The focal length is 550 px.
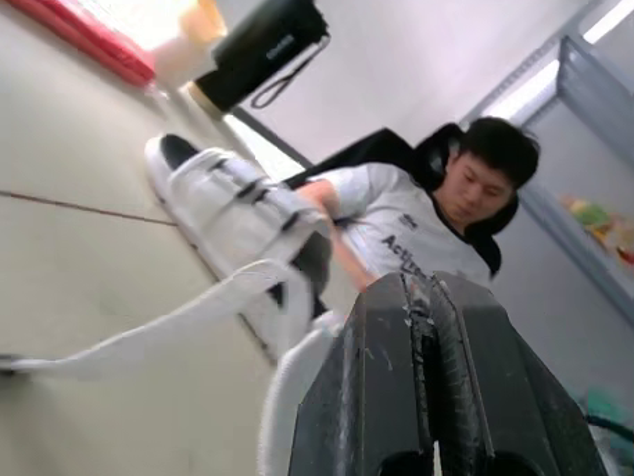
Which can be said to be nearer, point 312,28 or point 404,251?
point 312,28

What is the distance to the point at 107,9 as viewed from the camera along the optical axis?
55.1cm

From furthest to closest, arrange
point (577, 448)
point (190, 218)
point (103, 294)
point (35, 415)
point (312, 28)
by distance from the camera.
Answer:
point (312, 28)
point (190, 218)
point (103, 294)
point (35, 415)
point (577, 448)

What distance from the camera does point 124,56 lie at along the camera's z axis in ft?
1.719

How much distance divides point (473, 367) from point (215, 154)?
37.4 cm

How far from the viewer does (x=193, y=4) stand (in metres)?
0.565

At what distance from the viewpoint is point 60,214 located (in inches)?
11.55

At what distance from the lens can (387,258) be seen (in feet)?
3.973

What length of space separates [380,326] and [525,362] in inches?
0.76

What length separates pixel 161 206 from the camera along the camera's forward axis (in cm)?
41.0

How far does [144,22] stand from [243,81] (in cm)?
15.6

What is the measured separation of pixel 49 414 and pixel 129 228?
0.166 meters

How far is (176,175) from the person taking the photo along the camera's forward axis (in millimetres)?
412

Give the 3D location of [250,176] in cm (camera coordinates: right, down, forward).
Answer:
(-4.7, -4.4, 40.3)

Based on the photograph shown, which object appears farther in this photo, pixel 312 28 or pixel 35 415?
pixel 312 28

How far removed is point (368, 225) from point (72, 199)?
970 mm

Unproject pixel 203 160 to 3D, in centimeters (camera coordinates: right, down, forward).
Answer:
(-8.3, -5.7, 41.6)

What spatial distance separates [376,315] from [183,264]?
1.023 ft

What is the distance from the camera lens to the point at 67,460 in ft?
0.618

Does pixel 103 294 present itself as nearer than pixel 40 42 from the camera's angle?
Yes

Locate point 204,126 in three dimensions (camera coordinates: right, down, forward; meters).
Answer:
(-0.138, -0.137, 0.698)

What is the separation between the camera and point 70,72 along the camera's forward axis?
44.8 centimetres

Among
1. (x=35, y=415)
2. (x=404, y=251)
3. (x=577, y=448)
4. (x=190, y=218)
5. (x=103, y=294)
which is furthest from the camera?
(x=404, y=251)
